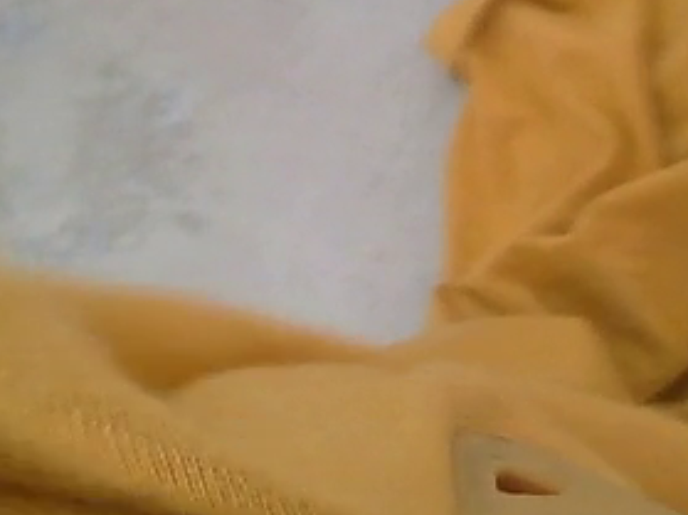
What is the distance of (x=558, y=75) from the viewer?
1.126 feet

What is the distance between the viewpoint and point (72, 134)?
0.546 metres

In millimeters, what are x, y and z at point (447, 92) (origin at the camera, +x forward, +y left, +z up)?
(408, -44, 71)

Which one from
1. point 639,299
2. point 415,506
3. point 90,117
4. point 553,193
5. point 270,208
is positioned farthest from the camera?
point 90,117

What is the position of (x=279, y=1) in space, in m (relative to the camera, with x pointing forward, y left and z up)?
(0.485, 0.032, 0.130)

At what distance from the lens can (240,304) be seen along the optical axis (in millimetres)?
440

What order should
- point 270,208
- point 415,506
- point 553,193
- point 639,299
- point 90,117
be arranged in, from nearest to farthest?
1. point 415,506
2. point 639,299
3. point 553,193
4. point 270,208
5. point 90,117

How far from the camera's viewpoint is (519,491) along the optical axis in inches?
3.27

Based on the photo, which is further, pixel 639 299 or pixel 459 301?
pixel 459 301

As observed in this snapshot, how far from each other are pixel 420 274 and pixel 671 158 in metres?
0.115

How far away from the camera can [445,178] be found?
39.5cm

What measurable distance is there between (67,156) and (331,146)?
179 mm

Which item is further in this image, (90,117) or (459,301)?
(90,117)

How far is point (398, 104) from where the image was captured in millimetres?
421

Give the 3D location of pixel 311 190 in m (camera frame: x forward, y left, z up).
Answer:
(0.436, 0.014, 0.030)

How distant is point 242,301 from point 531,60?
16.9cm

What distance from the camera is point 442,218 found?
39.0cm

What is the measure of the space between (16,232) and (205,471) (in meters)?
0.511

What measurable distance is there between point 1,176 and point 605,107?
37.6cm

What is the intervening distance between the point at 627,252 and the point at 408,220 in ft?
0.389

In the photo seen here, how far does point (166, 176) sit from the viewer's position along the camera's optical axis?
49.3 centimetres

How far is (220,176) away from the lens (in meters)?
0.470
